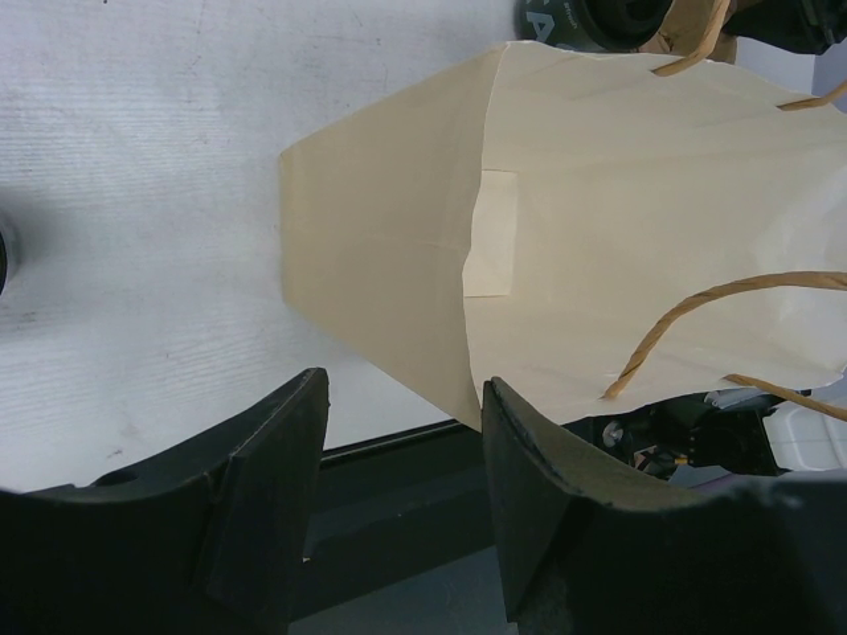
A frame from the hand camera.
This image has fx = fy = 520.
Question: Along the line the hand is pointing, how far ahead of the fingertips does the bag at <504, 221> lie?
Answer: roughly 11.2 in

Question: Test item: indicate whether the bag at <504, 221> is located left or right of the gripper.
Answer: right

